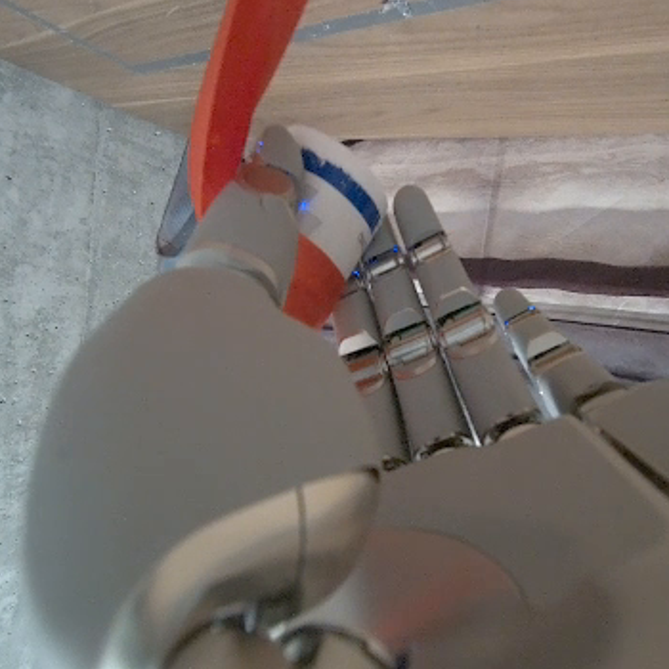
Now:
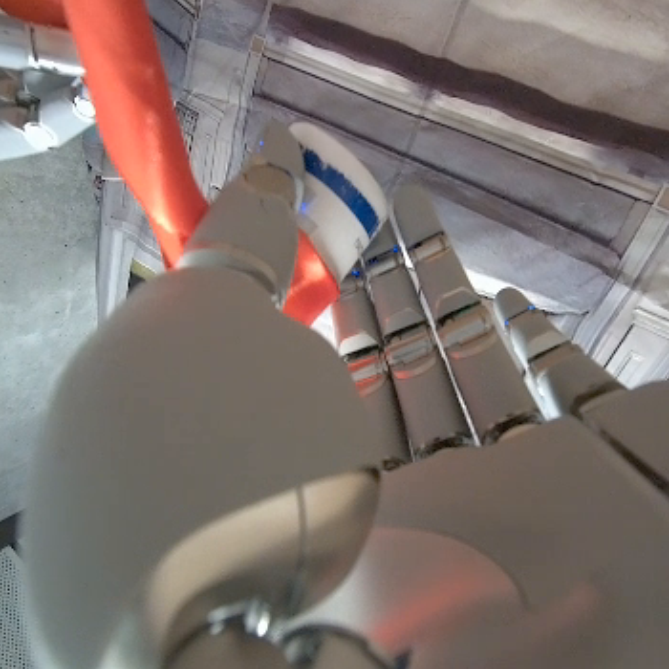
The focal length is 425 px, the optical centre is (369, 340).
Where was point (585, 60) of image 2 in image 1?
[632, 225]
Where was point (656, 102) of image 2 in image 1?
out of view
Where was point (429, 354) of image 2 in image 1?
moved
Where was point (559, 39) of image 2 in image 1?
[597, 215]
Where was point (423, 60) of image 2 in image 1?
[467, 263]
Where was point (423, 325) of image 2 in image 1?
moved
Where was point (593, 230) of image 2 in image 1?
out of view
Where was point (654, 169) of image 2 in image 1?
out of view
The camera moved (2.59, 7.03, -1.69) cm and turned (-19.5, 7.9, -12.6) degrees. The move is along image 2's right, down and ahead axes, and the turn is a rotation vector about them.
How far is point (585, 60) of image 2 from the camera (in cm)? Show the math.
Match in image 1: (632, 225)
Lens distortion: small, but non-square pixels can throw off triangulation
Depth ≈ 47.3 cm
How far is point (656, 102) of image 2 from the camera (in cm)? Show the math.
Match in image 1: out of view, so can't triangulate
Depth ≈ 44.8 cm
